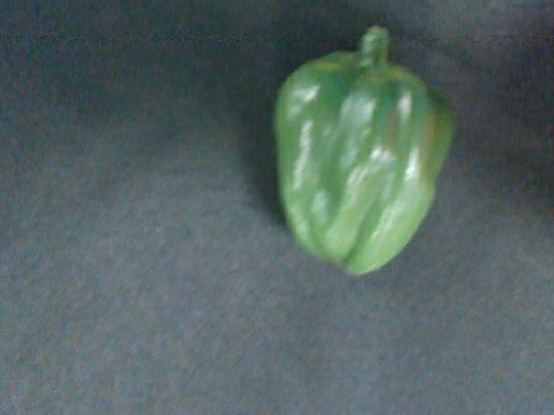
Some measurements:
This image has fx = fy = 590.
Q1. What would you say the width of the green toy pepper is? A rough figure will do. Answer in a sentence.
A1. It measures about 5 cm.

